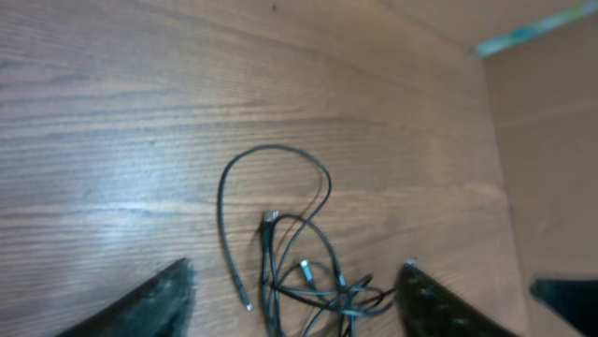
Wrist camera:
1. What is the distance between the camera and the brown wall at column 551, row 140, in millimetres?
760
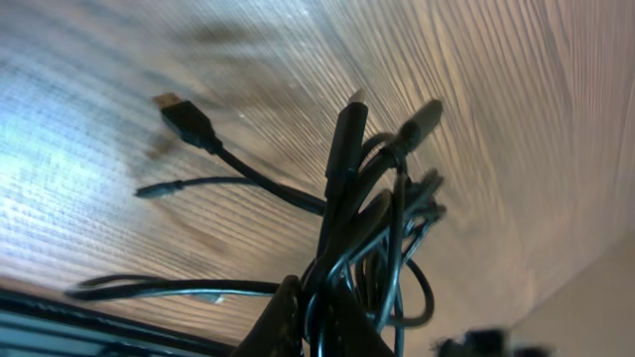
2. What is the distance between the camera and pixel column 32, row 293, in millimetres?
238
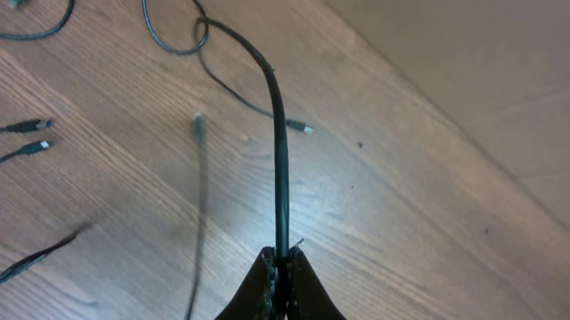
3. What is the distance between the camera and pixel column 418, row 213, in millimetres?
465
